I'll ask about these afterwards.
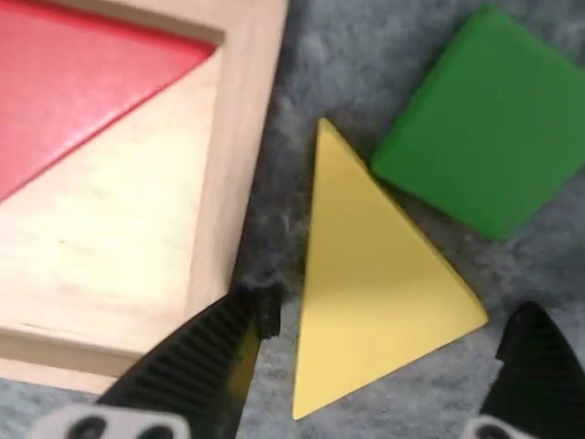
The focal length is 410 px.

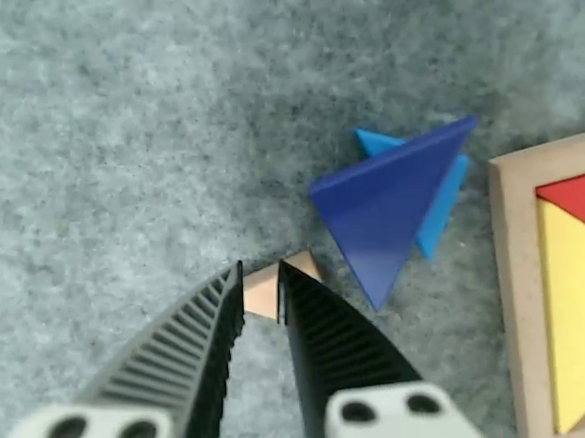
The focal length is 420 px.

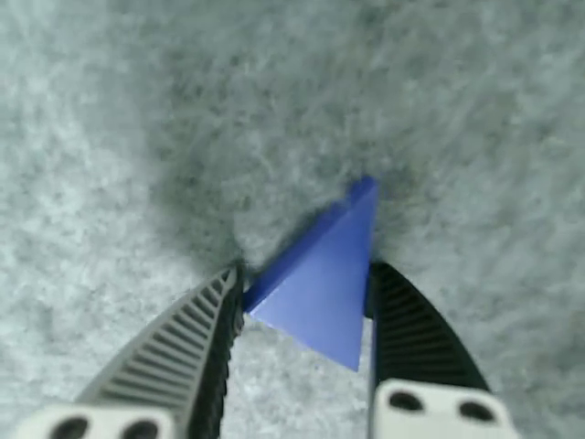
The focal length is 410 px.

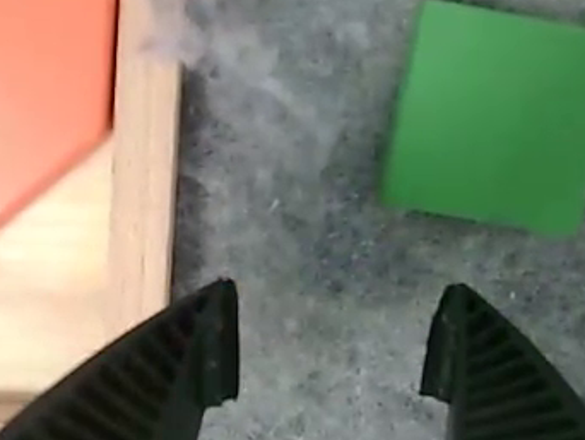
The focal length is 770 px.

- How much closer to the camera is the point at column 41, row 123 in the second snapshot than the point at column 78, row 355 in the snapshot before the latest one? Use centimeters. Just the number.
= 2.8
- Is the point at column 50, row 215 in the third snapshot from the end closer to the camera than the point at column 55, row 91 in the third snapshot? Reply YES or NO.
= NO
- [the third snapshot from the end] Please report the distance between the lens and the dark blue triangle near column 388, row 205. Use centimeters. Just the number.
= 11.5
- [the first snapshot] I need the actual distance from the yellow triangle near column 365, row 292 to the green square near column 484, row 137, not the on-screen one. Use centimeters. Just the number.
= 4.6
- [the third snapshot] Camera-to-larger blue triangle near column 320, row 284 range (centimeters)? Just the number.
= 12.5
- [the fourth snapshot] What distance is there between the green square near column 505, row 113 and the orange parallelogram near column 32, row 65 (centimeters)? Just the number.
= 8.5
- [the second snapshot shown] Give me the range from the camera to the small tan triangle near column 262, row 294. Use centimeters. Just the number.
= 13.4
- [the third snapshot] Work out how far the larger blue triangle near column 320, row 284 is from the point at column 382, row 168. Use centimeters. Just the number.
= 3.9
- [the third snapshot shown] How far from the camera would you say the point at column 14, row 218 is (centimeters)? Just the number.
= 11.9
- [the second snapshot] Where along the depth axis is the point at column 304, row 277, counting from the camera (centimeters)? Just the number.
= 11.8
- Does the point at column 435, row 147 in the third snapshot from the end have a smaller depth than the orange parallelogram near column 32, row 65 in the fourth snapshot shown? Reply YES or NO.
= YES
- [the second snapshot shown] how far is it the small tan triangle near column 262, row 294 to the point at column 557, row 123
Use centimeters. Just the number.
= 10.6
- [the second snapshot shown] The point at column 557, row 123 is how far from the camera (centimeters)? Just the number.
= 13.1
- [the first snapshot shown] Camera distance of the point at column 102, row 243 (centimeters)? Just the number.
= 11.1
